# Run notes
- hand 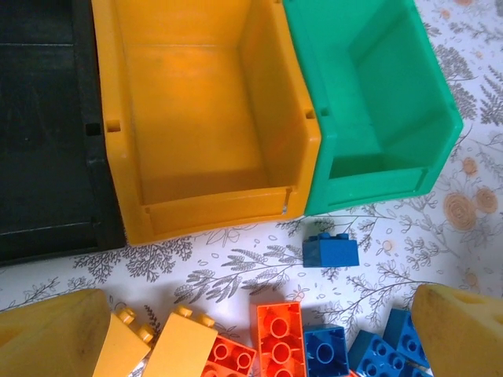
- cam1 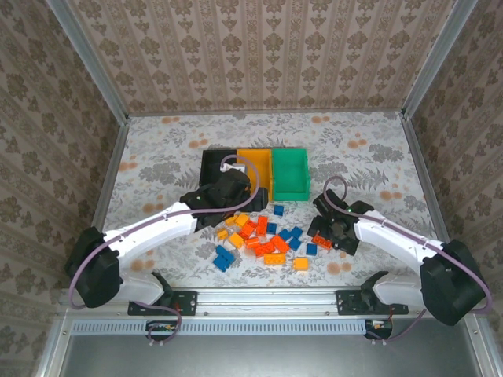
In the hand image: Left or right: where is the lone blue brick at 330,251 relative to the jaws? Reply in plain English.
Looks like right.
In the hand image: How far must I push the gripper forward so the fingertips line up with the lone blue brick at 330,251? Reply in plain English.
Approximately 11.0 centimeters.
